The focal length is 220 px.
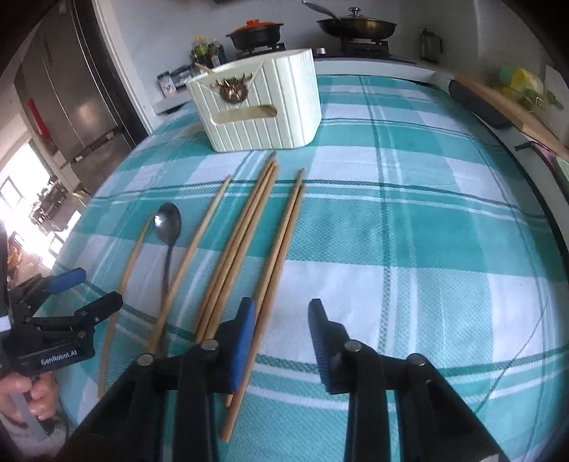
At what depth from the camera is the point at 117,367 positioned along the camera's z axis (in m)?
0.136

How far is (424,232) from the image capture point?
16.1cm

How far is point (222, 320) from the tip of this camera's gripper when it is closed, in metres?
0.056

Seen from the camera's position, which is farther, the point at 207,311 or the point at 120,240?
the point at 120,240

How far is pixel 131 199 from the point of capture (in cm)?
30.0

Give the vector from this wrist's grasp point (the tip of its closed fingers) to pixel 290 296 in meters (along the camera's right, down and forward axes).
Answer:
(0.006, 0.001, 0.028)

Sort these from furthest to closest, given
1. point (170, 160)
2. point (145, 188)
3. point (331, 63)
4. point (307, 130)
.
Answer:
point (331, 63) → point (170, 160) → point (145, 188) → point (307, 130)

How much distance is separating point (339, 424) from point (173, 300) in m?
0.164

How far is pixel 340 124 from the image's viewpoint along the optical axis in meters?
0.297

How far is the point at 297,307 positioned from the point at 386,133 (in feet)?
0.917

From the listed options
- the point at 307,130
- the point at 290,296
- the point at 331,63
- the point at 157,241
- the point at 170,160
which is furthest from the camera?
the point at 331,63

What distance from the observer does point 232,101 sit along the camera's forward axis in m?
0.225

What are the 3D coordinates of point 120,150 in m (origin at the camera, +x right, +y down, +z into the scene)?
(-0.796, -0.472, 0.790)

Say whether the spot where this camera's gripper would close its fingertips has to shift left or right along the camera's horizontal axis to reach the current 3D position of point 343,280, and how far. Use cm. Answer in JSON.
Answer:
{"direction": "right", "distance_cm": 4.5}

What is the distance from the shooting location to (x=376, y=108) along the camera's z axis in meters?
0.323

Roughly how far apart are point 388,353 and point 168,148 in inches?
19.53

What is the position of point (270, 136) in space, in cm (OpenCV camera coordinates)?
(-1.3, -14.4, 26.5)

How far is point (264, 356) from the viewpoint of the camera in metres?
0.134

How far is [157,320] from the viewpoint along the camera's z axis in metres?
0.163

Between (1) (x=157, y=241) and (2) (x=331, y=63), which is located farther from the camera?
(2) (x=331, y=63)

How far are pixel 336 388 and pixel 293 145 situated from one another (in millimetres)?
274

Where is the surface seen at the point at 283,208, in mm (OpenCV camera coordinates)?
(3, -35, 210)

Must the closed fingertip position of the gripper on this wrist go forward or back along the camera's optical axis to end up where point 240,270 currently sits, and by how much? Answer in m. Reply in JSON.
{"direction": "forward", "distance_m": 0.049}

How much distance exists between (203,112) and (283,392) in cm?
33.3

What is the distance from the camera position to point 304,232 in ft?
0.618

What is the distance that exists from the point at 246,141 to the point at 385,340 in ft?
0.940
